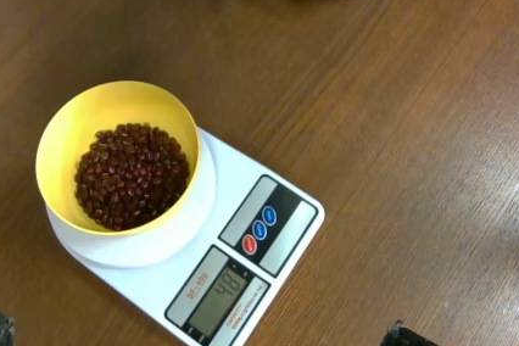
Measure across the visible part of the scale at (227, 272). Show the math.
Actual span ≈ 15.0 cm
Edge pixels: (131, 299), (232, 148)
Span in pixels = √((232 - 131)² + (299 - 148)²) = 182 px
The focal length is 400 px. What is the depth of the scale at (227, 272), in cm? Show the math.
Depth = focal length · actual span / span in pixels = 400 · 15.0 / 182 = 33.0 cm
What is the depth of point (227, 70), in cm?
39.5
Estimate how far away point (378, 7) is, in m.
0.40
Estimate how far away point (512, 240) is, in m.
0.32
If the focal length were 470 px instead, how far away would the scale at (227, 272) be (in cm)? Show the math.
Depth = focal length · actual span / span in pixels = 470 · 15.0 / 182 = 38.7 cm
